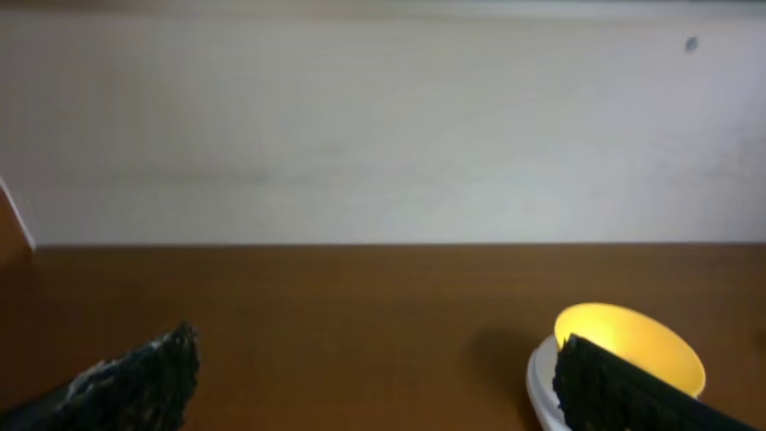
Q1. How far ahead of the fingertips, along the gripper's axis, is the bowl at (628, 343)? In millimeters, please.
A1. 228

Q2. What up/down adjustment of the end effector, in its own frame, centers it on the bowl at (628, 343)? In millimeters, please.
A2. 219 down

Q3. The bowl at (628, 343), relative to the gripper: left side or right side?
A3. right

